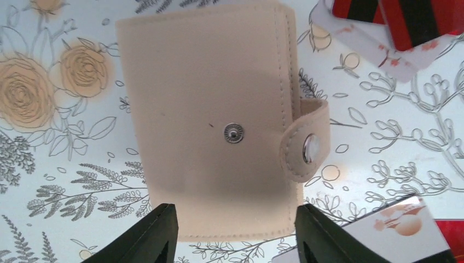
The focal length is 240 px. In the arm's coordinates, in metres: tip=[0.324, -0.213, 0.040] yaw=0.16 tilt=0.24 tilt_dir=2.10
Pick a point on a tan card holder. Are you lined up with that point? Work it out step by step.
Tan card holder: at (234, 139)
Where the gripper would land: (240, 199)
Error right in the picture ~ -0.002 m
Error up in the picture ~ 0.029 m
Picture right, in the arm's axes = (cos(yaw), sin(yaw)) = (cos(0.16), sin(0.16)) = (0.987, 0.159)
Picture up, in the arm's axes = (-sin(yaw), cos(yaw)) = (-0.159, 0.987)
Move = error right * picture right + error up * picture up = -0.002 * (0.987, 0.159) + 0.029 * (-0.159, 0.987) = (-0.007, 0.028) m
Target = tip + move = (0.324, -0.213) + (-0.007, 0.028) = (0.317, -0.185) m
Length of the move = sqrt((-0.007)**2 + 0.028**2) = 0.029 m
Lined up (within 0.02 m)? 0.029 >= 0.02, so no
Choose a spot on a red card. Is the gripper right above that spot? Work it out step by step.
Red card: at (360, 10)
Where the gripper would land: (240, 199)
Error right in the picture ~ 0.051 m
Error up in the picture ~ 0.082 m
Picture right, in the arm's axes = (cos(yaw), sin(yaw)) = (cos(0.16), sin(0.16)) = (0.987, 0.159)
Picture up, in the arm's axes = (-sin(yaw), cos(yaw)) = (-0.159, 0.987)
Move = error right * picture right + error up * picture up = 0.051 * (0.987, 0.159) + 0.082 * (-0.159, 0.987) = (0.037, 0.089) m
Target = tip + move = (0.324, -0.213) + (0.037, 0.089) = (0.361, -0.124) m
Length of the move = sqrt(0.037**2 + 0.089**2) = 0.096 m
Lined up (within 0.02 m)? 0.096 >= 0.02, so no
